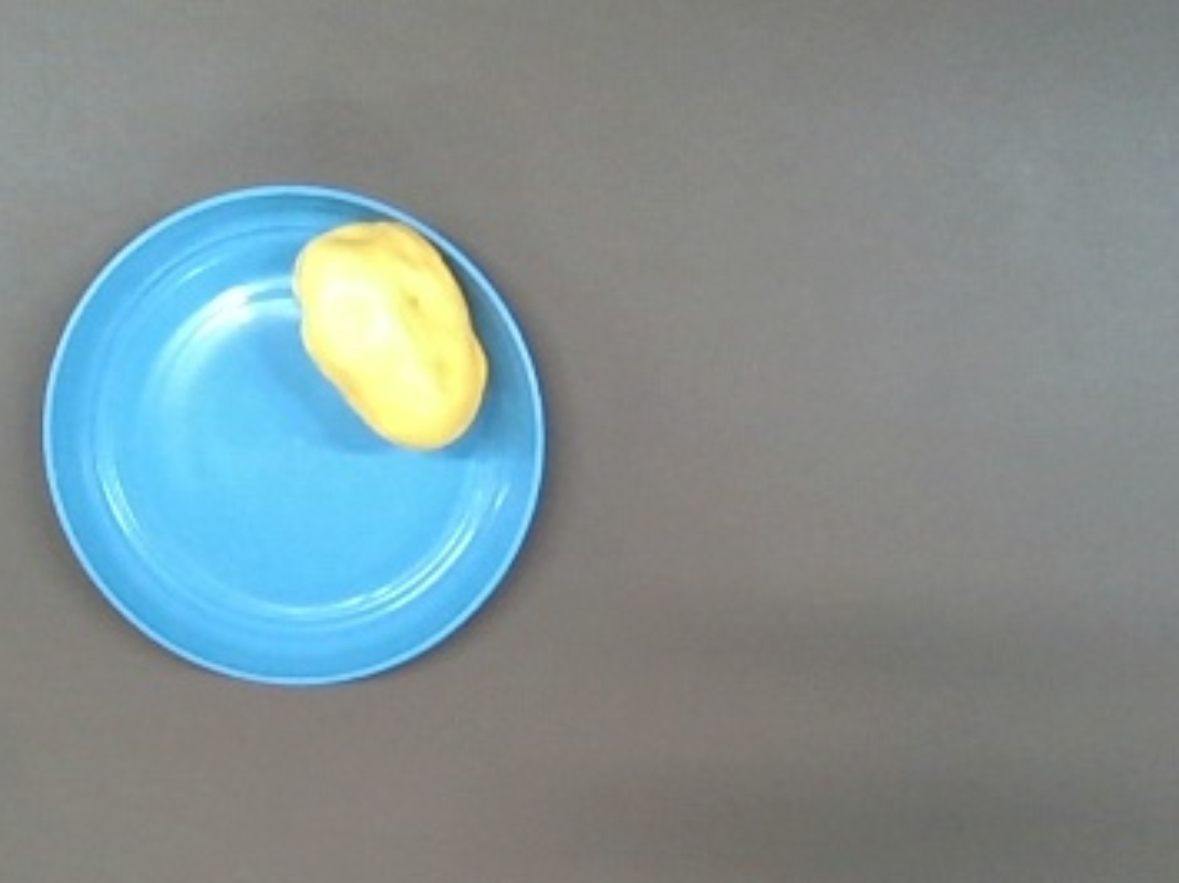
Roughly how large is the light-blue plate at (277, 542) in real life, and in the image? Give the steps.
Actual size: about 20.0 cm
Edges: (44, 434), (543, 434)
Size in the image = 543 - 44 = 499 px
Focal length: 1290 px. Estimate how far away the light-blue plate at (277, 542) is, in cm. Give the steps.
Depth = focal length * actual size / size in the image = 1290 * 20.0 / 499 = 51.7 cm
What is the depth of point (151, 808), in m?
0.57
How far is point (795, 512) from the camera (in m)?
0.55
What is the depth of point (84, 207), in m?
0.52
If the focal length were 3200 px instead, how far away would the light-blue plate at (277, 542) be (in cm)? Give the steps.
Depth = focal length * actual size / size in the image = 3200 * 20.0 / 499 = 128.3 cm
